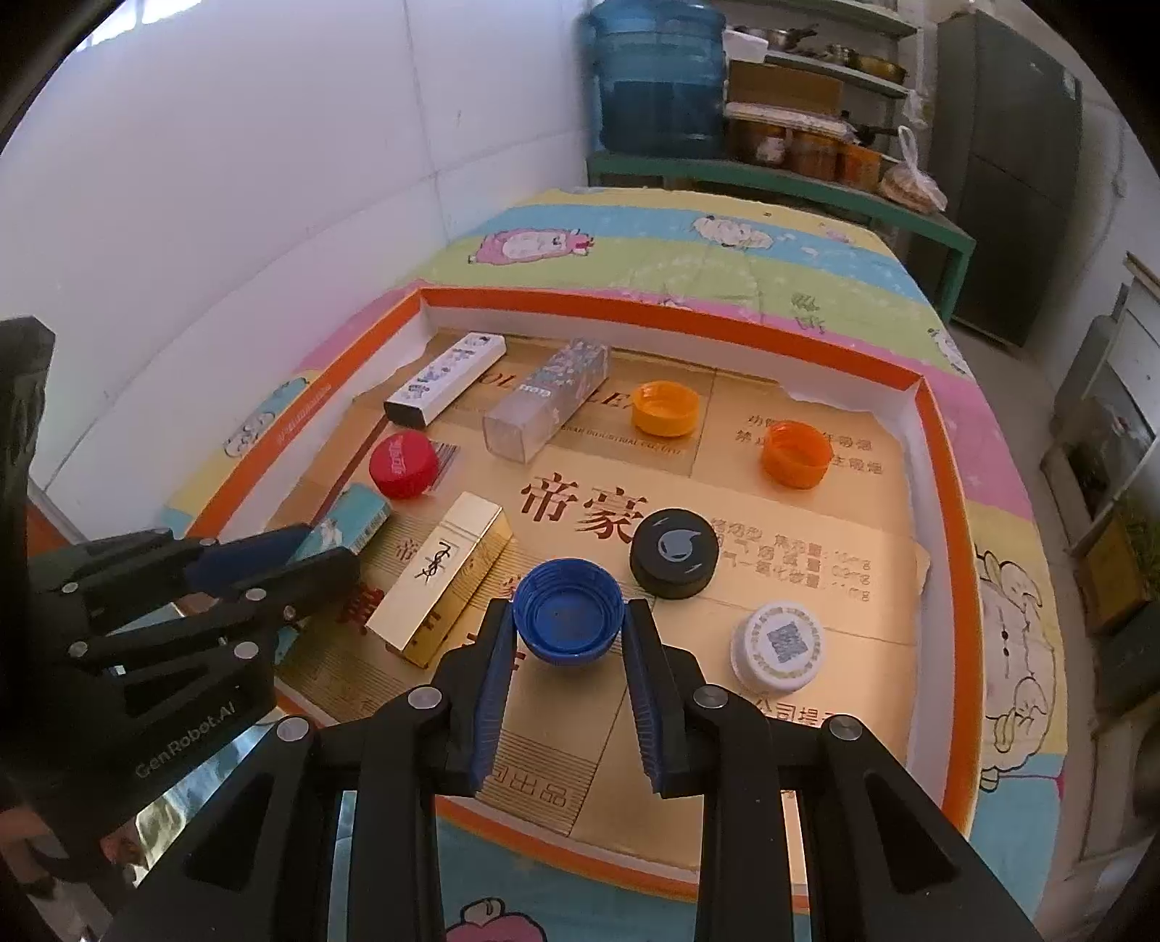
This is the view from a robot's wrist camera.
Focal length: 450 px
Q1. Between the orange cap near <795, 452> and the white cap near <780, 644>, what's closest to the camera?
A1. The white cap is nearer.

Q2. closer one? the black cap near <673, 552> / the yellow-orange cap near <666, 409>
A2. The black cap is closer.

Q3. Measure the width of the yellow-orange cap near <666, 409> from the image. [cm] Round it.
A3. It's about 3 centimeters across.

Q4. Depth to the blue bottle cap near <570, 613>, please. [cm] Round it.
A4. It's roughly 12 centimeters from the lens.

